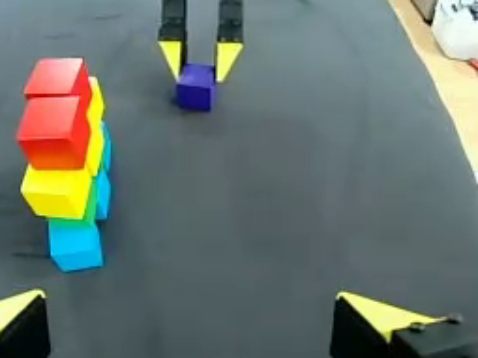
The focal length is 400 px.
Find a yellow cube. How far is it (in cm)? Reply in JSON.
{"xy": [55, 193], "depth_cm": 20.6}
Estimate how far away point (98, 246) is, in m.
0.262
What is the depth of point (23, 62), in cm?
41.8
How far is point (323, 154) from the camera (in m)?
0.322
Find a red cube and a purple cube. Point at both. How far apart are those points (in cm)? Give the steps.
Red cube: pixel (55, 128), depth ~ 19.5 cm
Purple cube: pixel (197, 79), depth ~ 34.0 cm
Offset across the image ~ 9.2 cm
Depth offset = 34.0 - 19.5 = 14.5 cm
Distance = sqrt(offset across the image**2 + depth offset**2) = sqrt(9.2**2 + 14.5**2) = 17.2 cm
